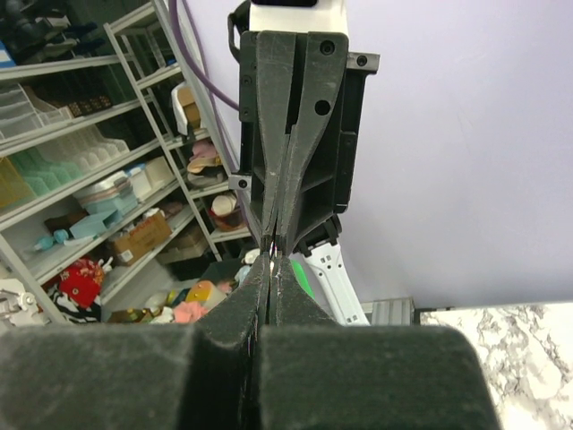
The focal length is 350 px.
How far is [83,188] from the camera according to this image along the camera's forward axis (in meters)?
2.136

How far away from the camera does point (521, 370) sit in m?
0.610

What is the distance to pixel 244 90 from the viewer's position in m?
0.208

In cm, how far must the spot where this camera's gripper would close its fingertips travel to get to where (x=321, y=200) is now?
7.5

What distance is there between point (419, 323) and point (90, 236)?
1.942m

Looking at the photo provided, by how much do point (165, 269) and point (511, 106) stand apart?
9.455ft

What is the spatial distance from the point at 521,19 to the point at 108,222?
2.191 m

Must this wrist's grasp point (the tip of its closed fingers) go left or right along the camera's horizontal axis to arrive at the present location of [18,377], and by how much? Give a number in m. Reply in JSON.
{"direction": "left", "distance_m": 0.018}

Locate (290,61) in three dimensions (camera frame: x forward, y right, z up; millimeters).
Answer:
(185, 1, 82)

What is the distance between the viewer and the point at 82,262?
1.940 m

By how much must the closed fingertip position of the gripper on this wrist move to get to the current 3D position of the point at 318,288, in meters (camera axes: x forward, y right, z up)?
(0.445, 0.056, -0.100)

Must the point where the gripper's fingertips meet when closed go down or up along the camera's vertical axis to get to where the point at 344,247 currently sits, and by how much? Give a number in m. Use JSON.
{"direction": "down", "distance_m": 0.055}

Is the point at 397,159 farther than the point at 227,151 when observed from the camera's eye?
No

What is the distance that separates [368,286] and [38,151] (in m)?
2.068

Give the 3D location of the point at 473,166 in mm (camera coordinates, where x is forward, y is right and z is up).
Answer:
(667, 352, 97)

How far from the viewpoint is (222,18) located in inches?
26.15

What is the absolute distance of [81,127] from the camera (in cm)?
210.8

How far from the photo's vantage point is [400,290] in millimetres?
862

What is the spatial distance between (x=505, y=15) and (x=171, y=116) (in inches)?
94.61

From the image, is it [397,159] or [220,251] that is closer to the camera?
[397,159]

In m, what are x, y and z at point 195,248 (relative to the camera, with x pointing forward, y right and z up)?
(2.827, -0.750, -0.254)

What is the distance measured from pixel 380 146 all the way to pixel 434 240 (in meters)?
0.243

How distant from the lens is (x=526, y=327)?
0.678 meters

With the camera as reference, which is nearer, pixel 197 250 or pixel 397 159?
pixel 397 159

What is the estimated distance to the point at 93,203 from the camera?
2165 millimetres

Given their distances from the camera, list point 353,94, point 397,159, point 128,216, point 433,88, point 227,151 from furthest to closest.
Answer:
point 128,216 > point 227,151 > point 397,159 > point 433,88 > point 353,94

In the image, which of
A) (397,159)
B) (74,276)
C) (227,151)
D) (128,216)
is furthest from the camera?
(128,216)
